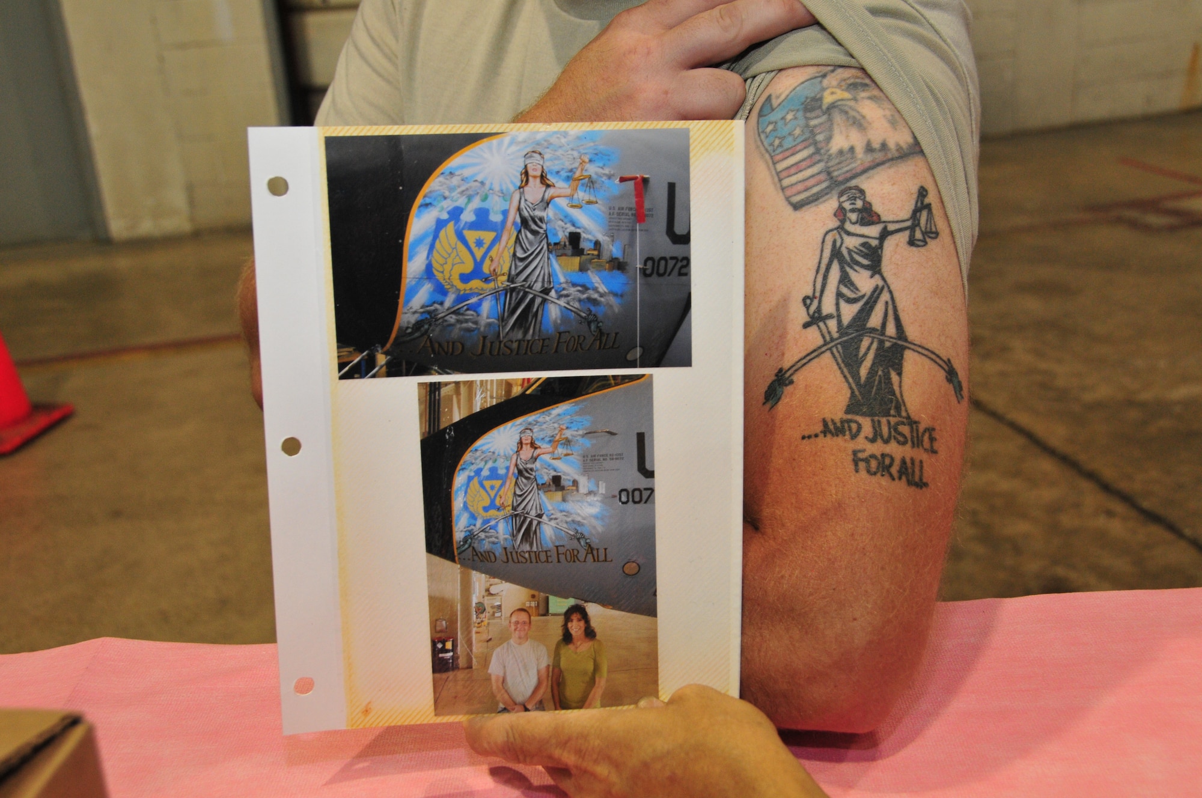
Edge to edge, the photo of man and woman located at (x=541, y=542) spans 9.9 centimetres.
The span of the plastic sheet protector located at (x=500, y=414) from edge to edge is 20.5 centimetres.
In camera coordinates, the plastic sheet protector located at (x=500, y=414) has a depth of 53.4 centimetres.
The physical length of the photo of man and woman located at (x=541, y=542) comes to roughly 14.5 centimetres.
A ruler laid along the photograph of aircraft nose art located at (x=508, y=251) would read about 15.2 centimetres.
